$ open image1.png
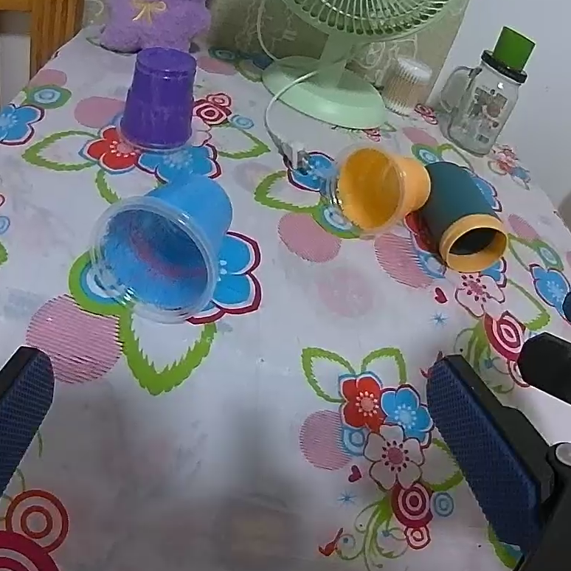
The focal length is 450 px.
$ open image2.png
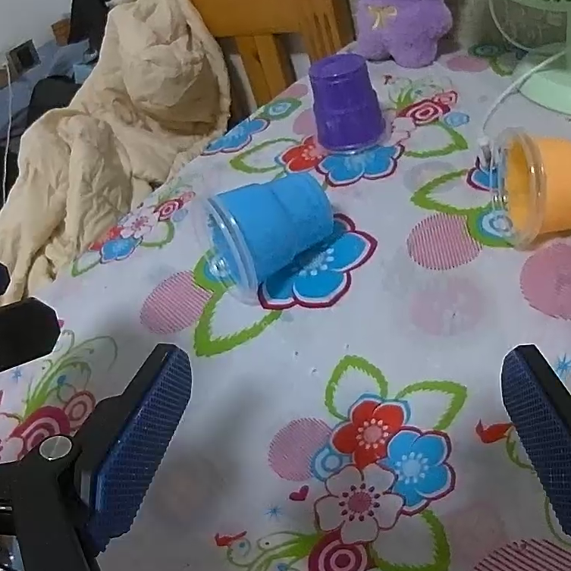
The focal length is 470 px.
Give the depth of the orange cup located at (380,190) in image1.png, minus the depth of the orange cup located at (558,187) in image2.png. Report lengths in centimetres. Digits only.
11.5
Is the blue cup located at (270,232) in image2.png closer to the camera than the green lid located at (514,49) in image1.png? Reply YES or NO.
YES
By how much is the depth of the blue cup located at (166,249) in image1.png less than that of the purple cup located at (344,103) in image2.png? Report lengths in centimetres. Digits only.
11.1
